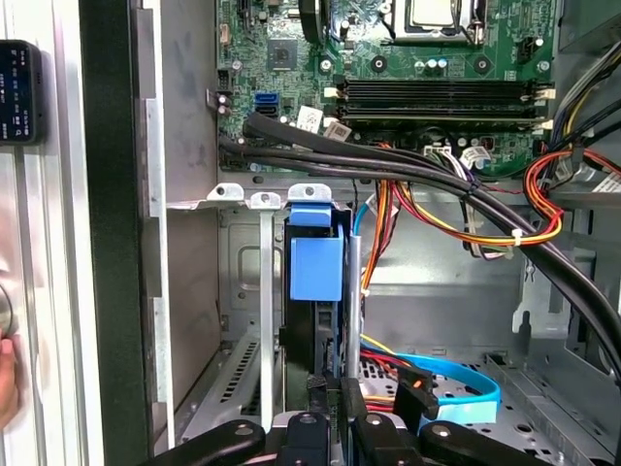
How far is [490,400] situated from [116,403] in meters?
0.14

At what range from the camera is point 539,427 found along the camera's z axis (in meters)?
0.22

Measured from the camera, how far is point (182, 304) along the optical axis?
23.0cm

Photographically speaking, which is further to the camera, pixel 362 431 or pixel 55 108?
pixel 55 108

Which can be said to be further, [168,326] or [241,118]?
[241,118]

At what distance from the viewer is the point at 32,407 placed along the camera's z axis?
0.34 metres

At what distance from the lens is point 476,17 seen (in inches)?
10.58

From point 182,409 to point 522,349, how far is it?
0.27 m

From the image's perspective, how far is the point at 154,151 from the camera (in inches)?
5.71

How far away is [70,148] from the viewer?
31.5 cm

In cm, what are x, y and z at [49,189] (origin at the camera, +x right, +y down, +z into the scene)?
(-22.0, -4.1, 32.1)

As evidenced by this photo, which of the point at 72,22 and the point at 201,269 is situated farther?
the point at 72,22

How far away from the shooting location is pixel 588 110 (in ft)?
0.92

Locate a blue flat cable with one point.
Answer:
(479, 412)

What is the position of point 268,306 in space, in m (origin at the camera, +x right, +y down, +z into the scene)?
(-0.018, 0.029, 0.163)

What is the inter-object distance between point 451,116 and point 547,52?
0.08 m

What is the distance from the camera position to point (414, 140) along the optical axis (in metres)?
0.27

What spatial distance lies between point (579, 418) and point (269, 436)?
22.6 cm
